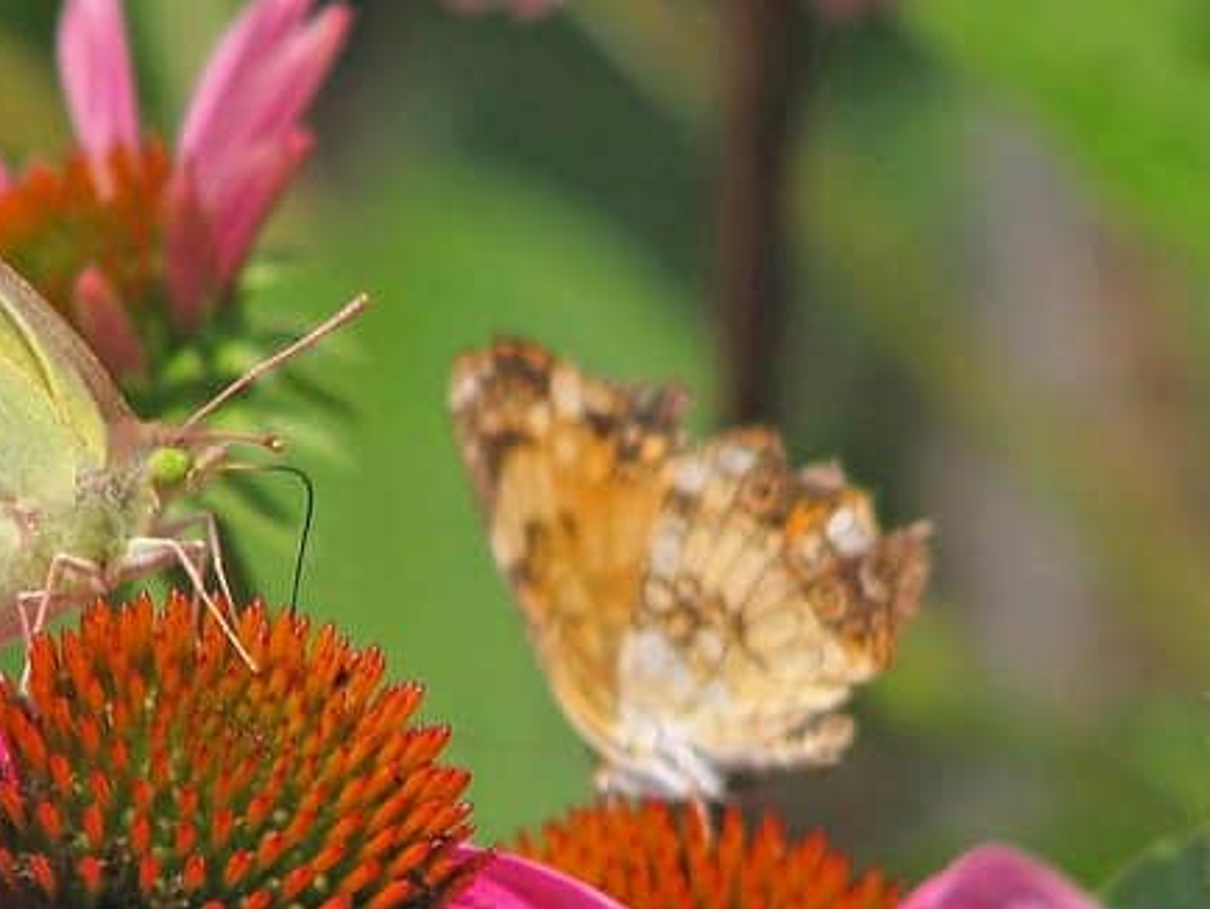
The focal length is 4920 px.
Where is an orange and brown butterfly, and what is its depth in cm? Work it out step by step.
Location: (678, 575)
Edge pixels: (455, 369), (851, 731)
Apparent size = √((851 − 455)² + (731 − 369)²) = 537 px
True size ≈ 3.3 cm
Depth = focal length × true size ÷ apparent size = 4920 × 3.3 ÷ 537 = 30.2 cm
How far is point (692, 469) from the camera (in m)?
0.301
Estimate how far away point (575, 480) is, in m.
0.305
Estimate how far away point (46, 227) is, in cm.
32.4
